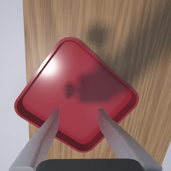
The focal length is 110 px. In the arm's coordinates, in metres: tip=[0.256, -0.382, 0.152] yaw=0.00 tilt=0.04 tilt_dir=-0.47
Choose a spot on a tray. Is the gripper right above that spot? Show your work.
Tray: at (75, 94)
Going straight down, the gripper lands at: (75, 95)
Error right in the image ≈ 0.001 m
Error up in the image ≈ 0.002 m
Image right, in the arm's axes = (cos(yaw), sin(yaw)) = (cos(0.00), sin(0.00)) = (1.000, 0.000)
Image up, in the arm's axes = (-sin(yaw), cos(yaw)) = (0.000, 1.000)
Move = error right * image right + error up * image up = 0.001 * (1.000, 0.000) + 0.002 * (0.000, 1.000) = (0.001, 0.002) m
Goal = tip + move = (0.256, -0.382) + (0.001, 0.002) = (0.257, -0.380) m
Length of the move = sqrt(0.001^2 + 0.002^2) = 0.002 m
Lined up (within 0.02 m)? 0.002 < 0.02, so yes
